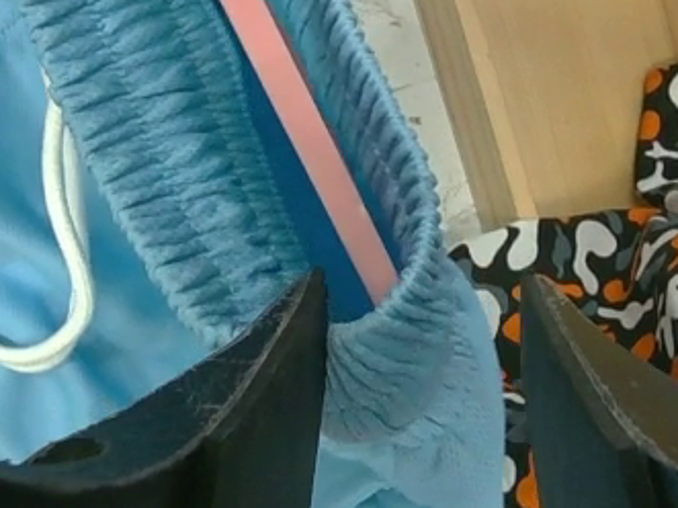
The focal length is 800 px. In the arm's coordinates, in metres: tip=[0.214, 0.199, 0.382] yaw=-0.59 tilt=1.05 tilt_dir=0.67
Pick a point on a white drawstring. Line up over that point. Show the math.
White drawstring: at (62, 181)
Where the gripper would land: (424, 295)
Error right in the image ~ -0.057 m
Error up in the image ~ 0.034 m
Image right, in the arm's axes = (cos(yaw), sin(yaw)) = (cos(-0.59), sin(-0.59)) = (0.831, -0.556)
Image up, in the arm's axes = (-sin(yaw), cos(yaw)) = (0.556, 0.831)
Move = error right * image right + error up * image up = -0.057 * (0.831, -0.556) + 0.034 * (0.556, 0.831) = (-0.028, 0.060) m
Target = tip + move = (0.214, 0.199) + (-0.028, 0.060) = (0.186, 0.259) m
Length of the move = sqrt((-0.028)**2 + 0.060**2) = 0.066 m
Lined up to begin with (within 0.02 m)? 0.066 >= 0.02, so no
